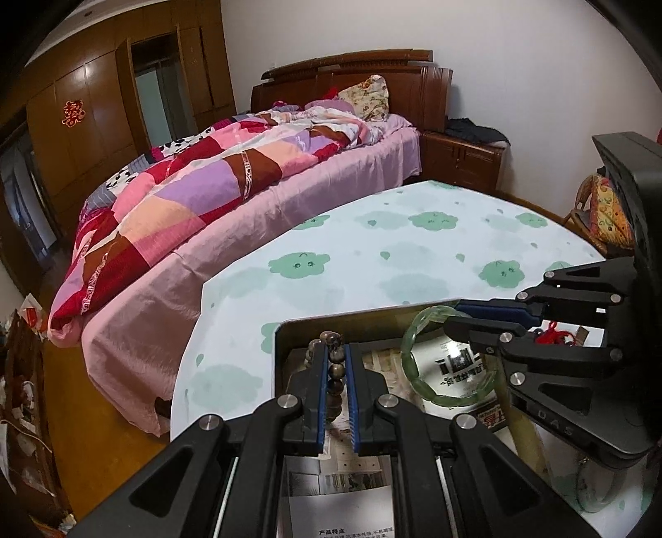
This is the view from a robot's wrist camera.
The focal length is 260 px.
Between point (171,236) and point (393,111), the one closer to the camera is point (171,236).
Between point (534,409) and point (428,202), the one more in the foreground is point (534,409).
Along the camera's viewing axis, point (117,306) is 0.469 m out.
Looking at point (361,161) and point (171,287), the one further back is point (361,161).
The estimated distance from point (171,236) to point (361,161) is 0.830 m.
Taking depth into account, point (393,111) and point (171,287) are 1.655 m apart.
The straight-line distance between point (534,409) and point (117,306) is 0.744 m.
